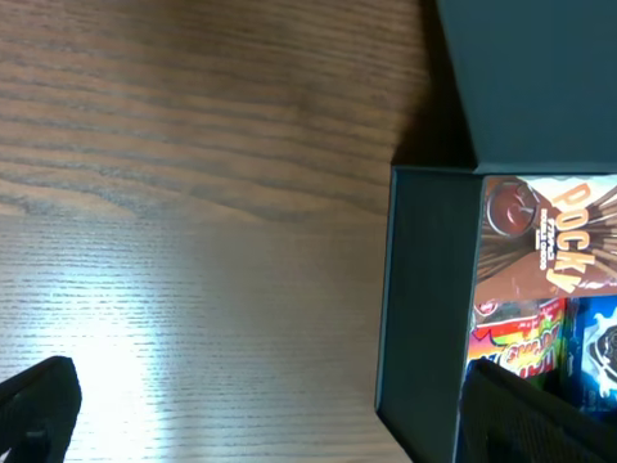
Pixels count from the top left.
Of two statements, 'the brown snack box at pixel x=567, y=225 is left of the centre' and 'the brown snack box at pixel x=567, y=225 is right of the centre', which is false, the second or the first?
the first

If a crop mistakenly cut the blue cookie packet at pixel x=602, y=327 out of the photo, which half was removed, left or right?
right

